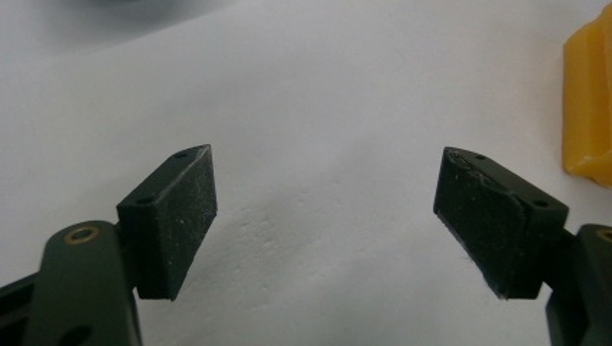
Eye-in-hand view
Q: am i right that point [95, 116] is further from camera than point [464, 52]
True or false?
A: false
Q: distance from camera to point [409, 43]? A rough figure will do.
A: Somewhere near 7 in.
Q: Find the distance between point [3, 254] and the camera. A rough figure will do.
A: I'd estimate 5 in.
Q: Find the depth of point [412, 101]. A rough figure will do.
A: Maybe 7 in.
